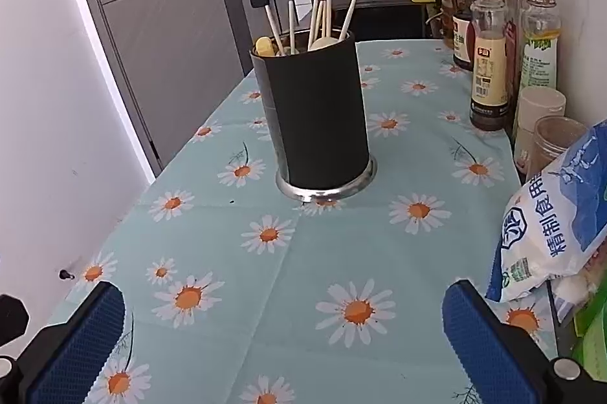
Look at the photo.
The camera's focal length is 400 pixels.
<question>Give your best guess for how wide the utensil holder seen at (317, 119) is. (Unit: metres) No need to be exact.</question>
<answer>approx. 0.10 m</answer>
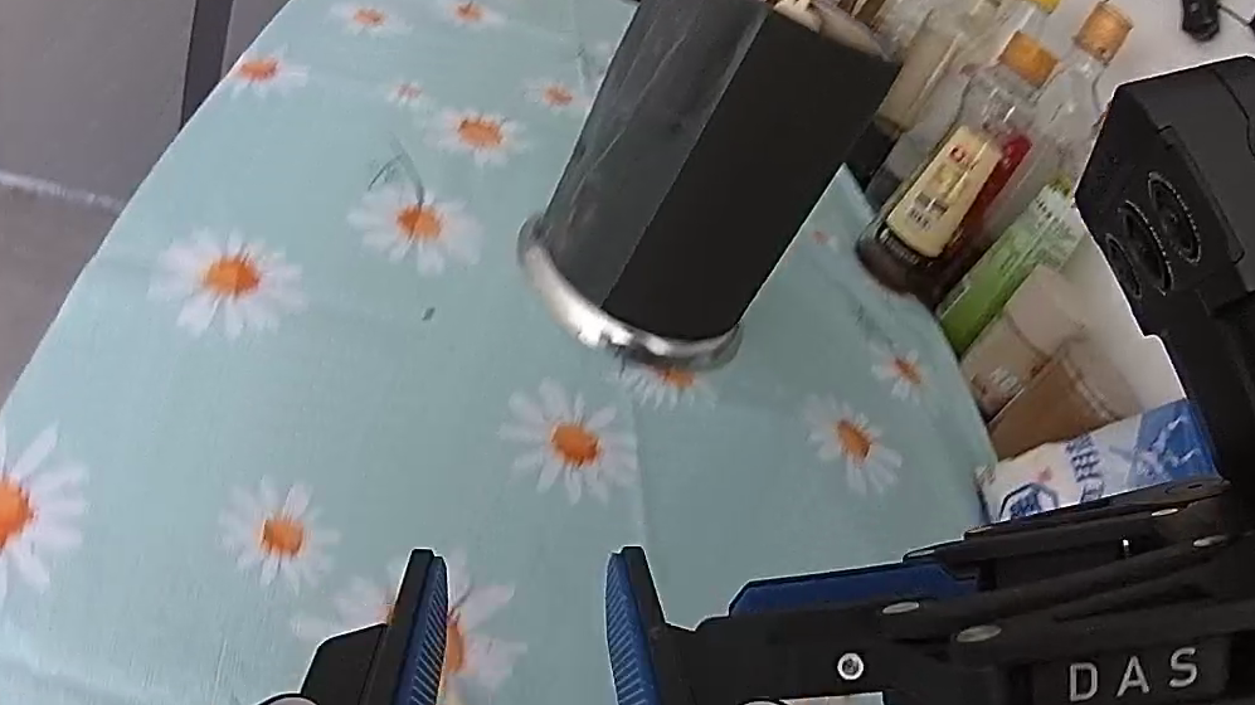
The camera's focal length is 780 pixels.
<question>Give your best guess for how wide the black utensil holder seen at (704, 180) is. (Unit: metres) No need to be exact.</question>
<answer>approx. 0.10 m</answer>
